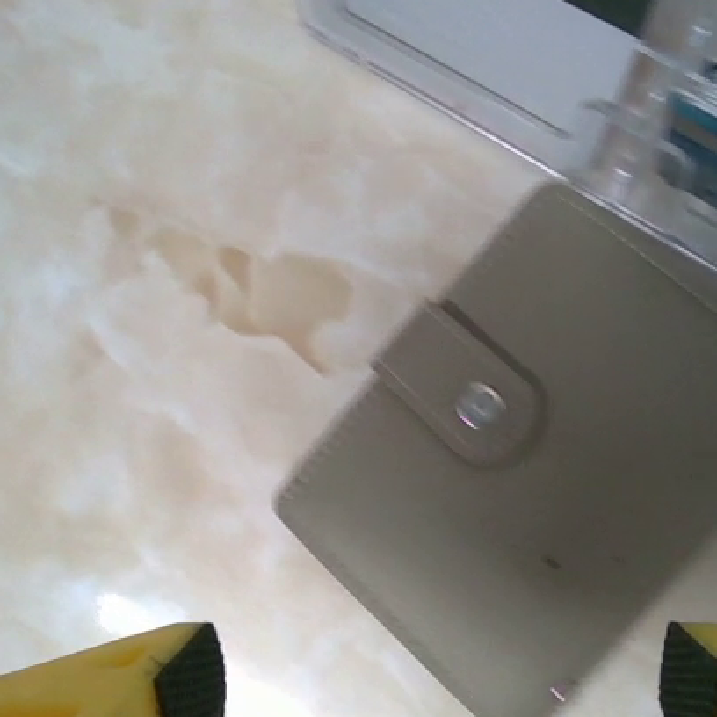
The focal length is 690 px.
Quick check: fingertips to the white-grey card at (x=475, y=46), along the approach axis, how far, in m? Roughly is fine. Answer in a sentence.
In the gripper's forward direction, the gap from the tips to the white-grey card at (x=475, y=46) measures 0.11 m.
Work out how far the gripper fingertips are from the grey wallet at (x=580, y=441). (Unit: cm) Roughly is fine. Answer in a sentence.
The distance separating the grey wallet at (x=580, y=441) from the fingertips is 8 cm.
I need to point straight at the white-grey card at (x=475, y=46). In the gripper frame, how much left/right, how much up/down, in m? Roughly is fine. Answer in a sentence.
To center the white-grey card at (x=475, y=46) on the tool axis, the gripper moves 0.01 m right and 0.08 m up.
